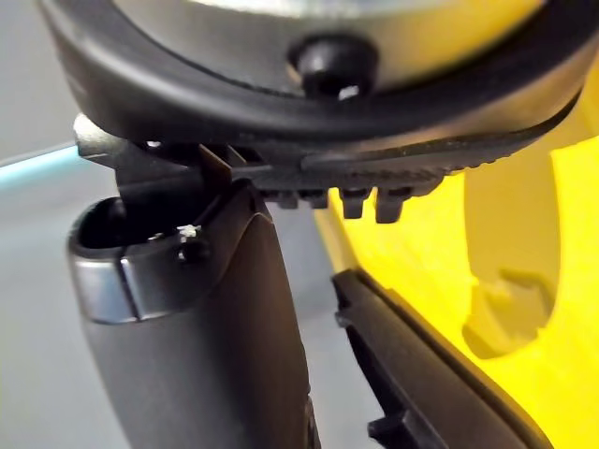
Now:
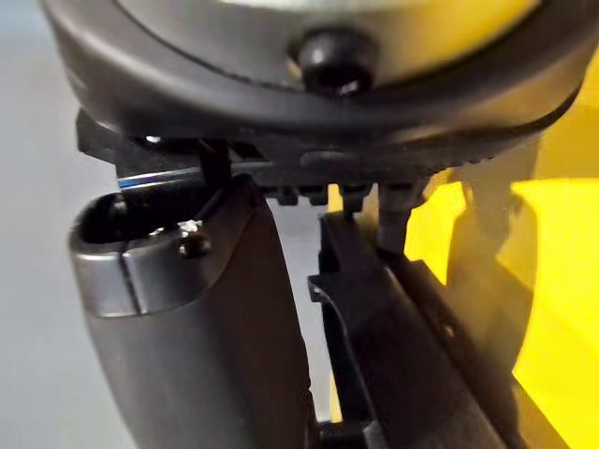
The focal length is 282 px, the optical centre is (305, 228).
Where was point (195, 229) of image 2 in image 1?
on the gripper
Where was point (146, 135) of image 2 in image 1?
on the gripper
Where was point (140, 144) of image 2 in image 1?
on the gripper
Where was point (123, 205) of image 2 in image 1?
on the gripper
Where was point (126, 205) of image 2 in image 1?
on the gripper
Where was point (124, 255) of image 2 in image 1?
on the gripper
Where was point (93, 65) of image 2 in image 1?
on the gripper
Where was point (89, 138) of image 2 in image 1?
on the gripper
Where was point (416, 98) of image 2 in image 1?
on the gripper
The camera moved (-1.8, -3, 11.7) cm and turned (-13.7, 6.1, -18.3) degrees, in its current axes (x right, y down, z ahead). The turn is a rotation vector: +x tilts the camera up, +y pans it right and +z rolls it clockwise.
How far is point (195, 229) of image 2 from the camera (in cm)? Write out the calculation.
Match in image 1: it moves with the camera, so can't triangulate
Depth by eye ≈ 5.1 cm
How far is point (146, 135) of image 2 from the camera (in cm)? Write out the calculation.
Match in image 1: it moves with the camera, so can't triangulate
Depth by eye ≈ 6.1 cm
